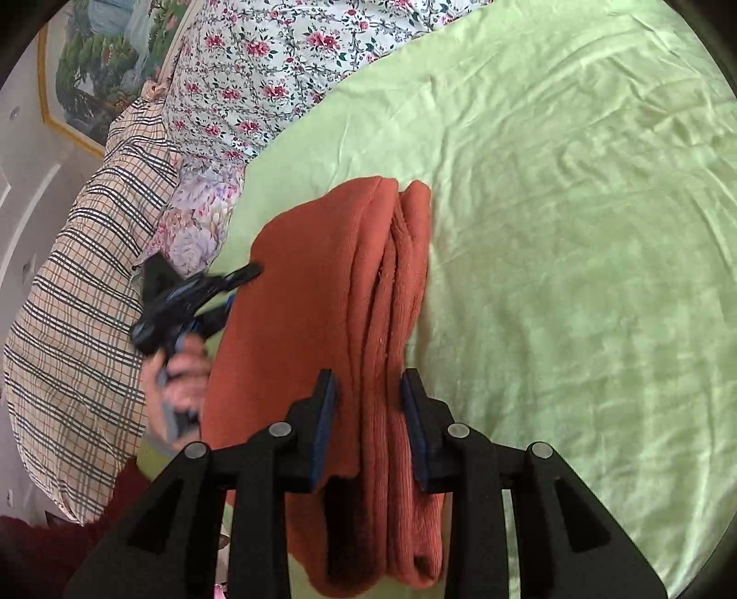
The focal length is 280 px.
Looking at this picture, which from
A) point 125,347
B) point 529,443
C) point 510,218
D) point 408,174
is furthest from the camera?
point 125,347

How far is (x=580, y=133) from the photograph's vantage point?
0.12 meters

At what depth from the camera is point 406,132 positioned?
0.27 m

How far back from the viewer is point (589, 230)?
98 millimetres

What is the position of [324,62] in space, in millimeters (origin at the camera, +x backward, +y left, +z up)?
(-355, 74, 423)

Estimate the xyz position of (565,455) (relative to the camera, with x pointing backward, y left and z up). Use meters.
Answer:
(-0.071, -0.068, -0.052)

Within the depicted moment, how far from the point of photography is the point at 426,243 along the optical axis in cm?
17.8

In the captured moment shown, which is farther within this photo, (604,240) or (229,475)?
(604,240)

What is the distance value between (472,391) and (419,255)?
0.289ft

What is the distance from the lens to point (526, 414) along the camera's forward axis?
90 millimetres

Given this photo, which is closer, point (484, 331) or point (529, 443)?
point (529, 443)

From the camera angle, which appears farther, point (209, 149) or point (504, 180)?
point (209, 149)

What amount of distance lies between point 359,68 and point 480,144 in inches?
13.66

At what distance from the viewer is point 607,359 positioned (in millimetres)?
74

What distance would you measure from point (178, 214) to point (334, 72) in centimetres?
52.6

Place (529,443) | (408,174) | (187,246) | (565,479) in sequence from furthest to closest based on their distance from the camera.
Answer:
(187,246) > (408,174) > (529,443) > (565,479)

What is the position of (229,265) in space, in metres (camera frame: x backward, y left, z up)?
(-0.487, 0.260, 0.077)

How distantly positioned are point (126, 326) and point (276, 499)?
72.0cm

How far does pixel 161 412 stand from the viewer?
0.22 metres

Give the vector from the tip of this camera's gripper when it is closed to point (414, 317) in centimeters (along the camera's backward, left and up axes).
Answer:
(-2.9, -2.5, 3.1)

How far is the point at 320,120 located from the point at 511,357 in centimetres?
49.6

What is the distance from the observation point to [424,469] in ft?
0.23

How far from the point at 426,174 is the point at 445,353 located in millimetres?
161

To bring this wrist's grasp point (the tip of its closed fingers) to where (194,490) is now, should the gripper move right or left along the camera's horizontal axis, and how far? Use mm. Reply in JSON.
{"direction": "left", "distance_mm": 45}

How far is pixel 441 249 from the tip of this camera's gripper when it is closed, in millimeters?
97

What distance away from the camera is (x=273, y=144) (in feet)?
1.71

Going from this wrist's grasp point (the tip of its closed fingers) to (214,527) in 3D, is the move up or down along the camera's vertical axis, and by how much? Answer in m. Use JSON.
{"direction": "down", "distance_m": 0.021}
